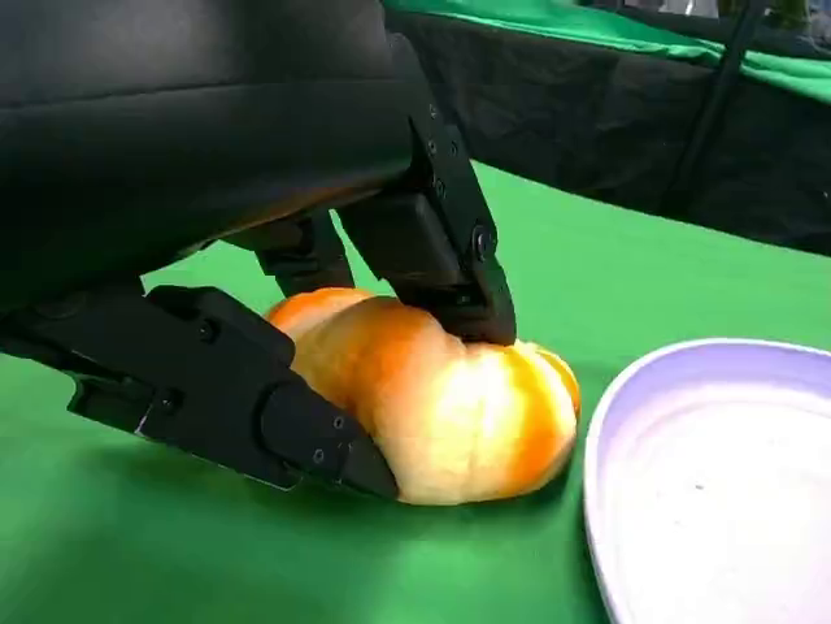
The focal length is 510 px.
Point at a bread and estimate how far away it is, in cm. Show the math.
Position in the image: (443, 404)
Edges: (391, 469), (438, 322)
Size in pixels = sqrt((438 - 391)**2 + (469 - 322)**2) = 154 px
Real size ~ 3.8 cm
Distance = focal length * real size / size in pixels = 510 * 3.8 / 154 = 12.6 cm
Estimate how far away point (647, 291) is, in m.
0.288
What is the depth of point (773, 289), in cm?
31.2
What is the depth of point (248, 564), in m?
0.129
